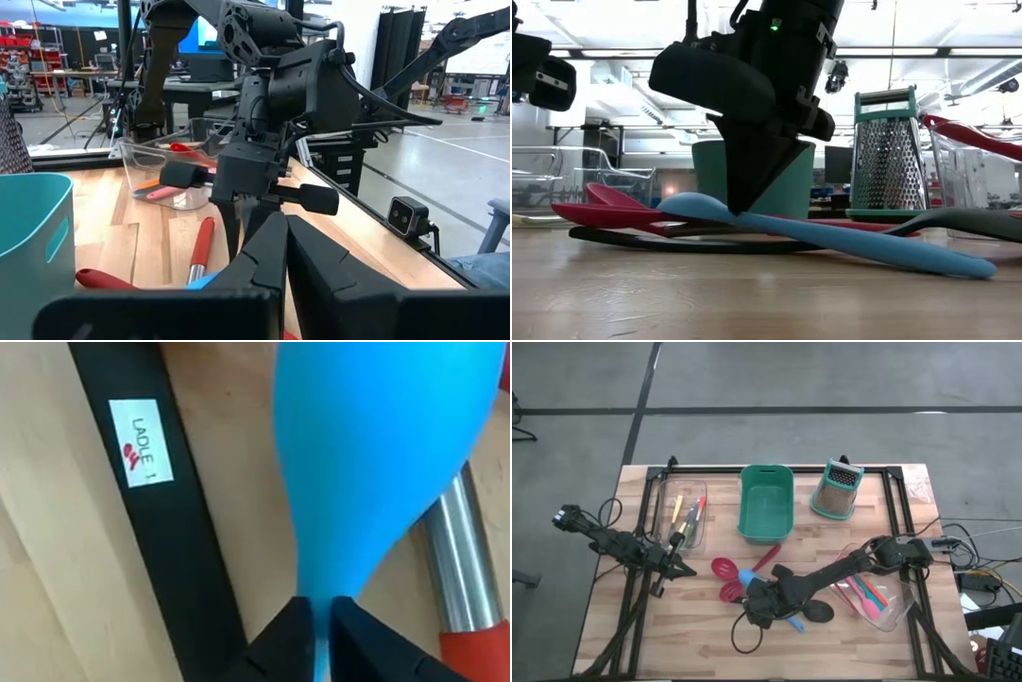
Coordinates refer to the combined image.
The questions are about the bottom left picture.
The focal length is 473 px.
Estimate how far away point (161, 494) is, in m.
0.129
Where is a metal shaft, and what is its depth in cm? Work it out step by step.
Pixel: (460, 574)
Edge pixels: (429, 557), (487, 544)
Size in pixels = √((487 − 429)² + (557 − 544)²) = 59 px
Actual size ≈ 1.6 cm
Distance = focal length × actual size ÷ size in pixels = 473 × 1.6 ÷ 59 = 12.8 cm
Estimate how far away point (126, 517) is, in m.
0.130
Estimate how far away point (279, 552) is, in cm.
13.4
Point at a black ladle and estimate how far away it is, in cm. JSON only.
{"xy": [151, 501], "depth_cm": 12.8}
